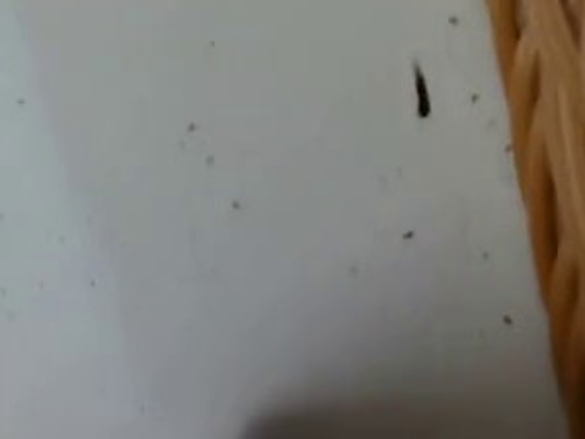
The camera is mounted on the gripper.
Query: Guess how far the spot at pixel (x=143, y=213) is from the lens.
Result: 118mm
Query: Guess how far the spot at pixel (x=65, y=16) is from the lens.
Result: 114mm
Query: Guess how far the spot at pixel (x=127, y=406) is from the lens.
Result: 118mm
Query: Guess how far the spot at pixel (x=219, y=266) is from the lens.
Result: 121mm
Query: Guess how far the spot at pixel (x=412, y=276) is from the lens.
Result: 129mm
